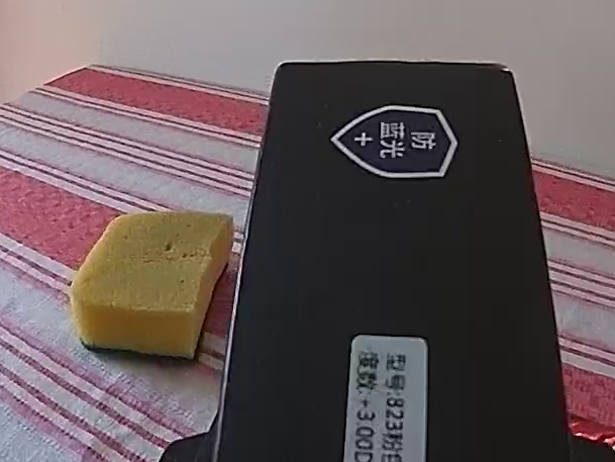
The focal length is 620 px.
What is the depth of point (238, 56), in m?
0.467
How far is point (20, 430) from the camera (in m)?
0.192
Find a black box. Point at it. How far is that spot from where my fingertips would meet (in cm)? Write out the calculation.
Where the fingertips would meet: at (389, 399), depth ~ 12.9 cm
Black box: at (392, 438), depth ~ 7.9 cm
Forward = object depth - fingertip depth = 7.9 - 12.9 = -5.0 cm
Right of the fingertips ~ 0.0 cm
Down from the fingertips ~ -0.9 cm
Straight-line distance = sqrt(forward**2 + right**2 + down**2) = sqrt((-5.0)**2 + 0.0**2 + (-0.9)**2) = 5.1 cm
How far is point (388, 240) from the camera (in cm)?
10.0
